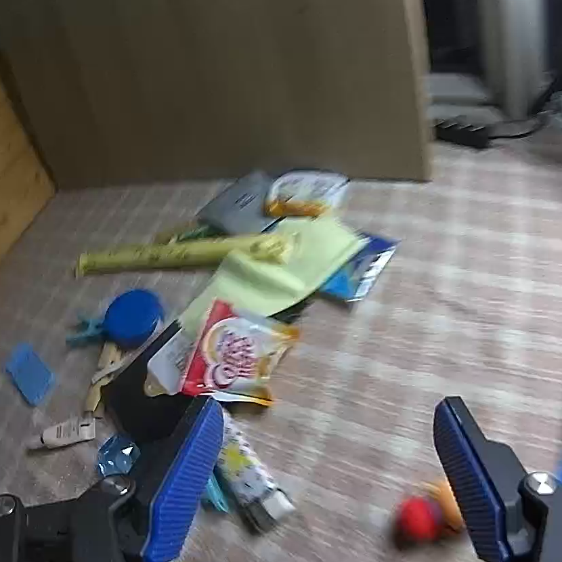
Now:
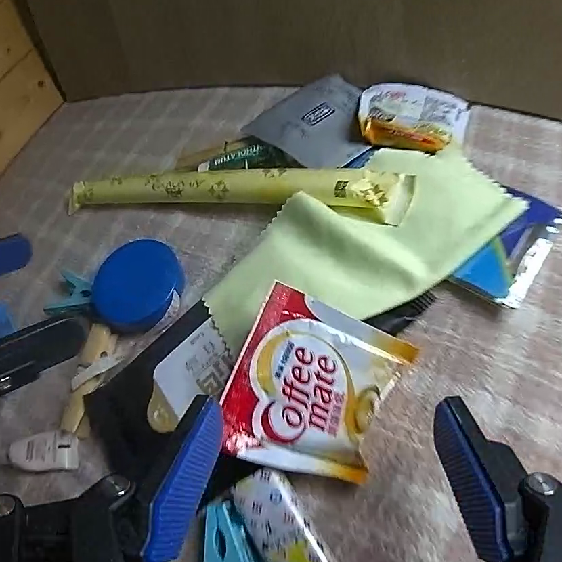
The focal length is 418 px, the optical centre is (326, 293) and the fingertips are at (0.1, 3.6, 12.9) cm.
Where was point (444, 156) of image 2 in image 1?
[321, 219]
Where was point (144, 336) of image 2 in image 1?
[140, 346]
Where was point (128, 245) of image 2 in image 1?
[124, 295]
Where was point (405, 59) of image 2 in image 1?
[303, 152]
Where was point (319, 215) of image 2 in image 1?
[244, 263]
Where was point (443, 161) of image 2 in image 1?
[320, 222]
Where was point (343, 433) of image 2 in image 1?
[256, 378]
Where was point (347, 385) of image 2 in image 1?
[258, 352]
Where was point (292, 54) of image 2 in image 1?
[228, 156]
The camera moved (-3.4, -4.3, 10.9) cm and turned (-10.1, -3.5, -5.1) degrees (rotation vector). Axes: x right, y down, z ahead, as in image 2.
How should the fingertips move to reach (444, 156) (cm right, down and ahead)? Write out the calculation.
Same point in image 1: (321, 219)
Lens distortion: too large to triangulate
Depth by eye: about 18.6 cm
Right of the camera: about 5.6 cm
Down from the camera: about -6.5 cm
Offset = (right, down, depth) - fingertips = (5.6, -6.5, 18.6) - (0.1, 3.6, 12.9) = (5.5, -10.1, 5.7) cm
Is that point where the fingertips would close? no
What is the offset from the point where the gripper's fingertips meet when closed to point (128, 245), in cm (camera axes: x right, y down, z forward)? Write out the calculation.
Same point in image 1: (124, 295)
Lens distortion: significant, but it mostly cancels in the depth
With the camera's turn undone = (124, 295) rotated by (10.1, 3.5, 5.1) degrees = (155, 205)
Parallax in y = 205 - 245 = -40 px
Pixels from centre = 205 - 293 = -88 px
Depth = (focal length * move down - pixels from centre * move ahead) / parallax = (418 * (-4.3) - (-88) * 10.9) / (-40) = (-1797.4 - (-959.2)) / (-40) = -838.2 / (-40) = 21.0 cm
Right of the camera: about -10.9 cm
Down from the camera: about -2.6 cm
Offset = (right, down, depth) - fingertips = (-10.9, -2.6, 21.0) - (0.1, 3.6, 12.9) = (-11.0, -6.2, 8.1) cm
Is that point where the fingertips would close? no
